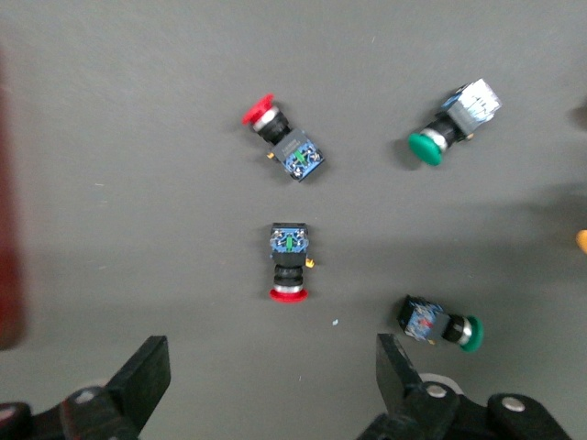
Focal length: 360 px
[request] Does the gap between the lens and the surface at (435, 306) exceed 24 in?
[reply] No
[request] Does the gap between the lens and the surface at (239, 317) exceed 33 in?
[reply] No
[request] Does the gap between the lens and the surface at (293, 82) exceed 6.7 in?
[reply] Yes
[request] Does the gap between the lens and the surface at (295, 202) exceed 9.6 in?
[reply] Yes
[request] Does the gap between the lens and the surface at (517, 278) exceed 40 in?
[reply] No
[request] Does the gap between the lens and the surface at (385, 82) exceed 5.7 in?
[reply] Yes
